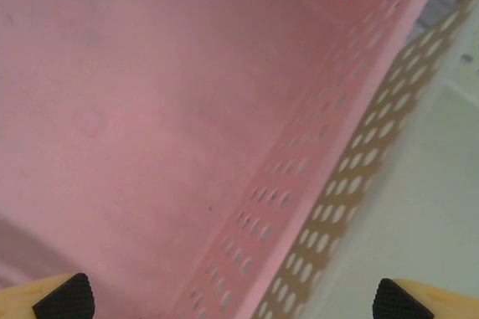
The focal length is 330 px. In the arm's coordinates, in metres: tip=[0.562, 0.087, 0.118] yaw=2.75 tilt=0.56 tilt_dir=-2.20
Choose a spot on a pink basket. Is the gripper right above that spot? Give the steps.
Pink basket: pixel (157, 138)
Spot straight below the gripper: (217, 261)
Error right in the picture ≈ -0.032 m
Error up in the picture ≈ 0.064 m
Picture right, in the arm's axes = (cos(yaw), sin(yaw)) = (cos(2.75), sin(2.75)) = (-0.924, 0.382)
Picture up, in the arm's axes = (-sin(yaw), cos(yaw)) = (-0.382, -0.924)
Move = error right × picture right + error up × picture up = -0.032 × (-0.924, 0.382) + 0.064 × (-0.382, -0.924) = (0.005, -0.071) m
Goal = tip + move = (0.562, 0.087) + (0.005, -0.071) = (0.567, 0.016) m
Distance to move = √(0.005² + (-0.071)²) = 0.071 m
Lined up (within 0.02 m)? 0.071 ≥ 0.02, so no
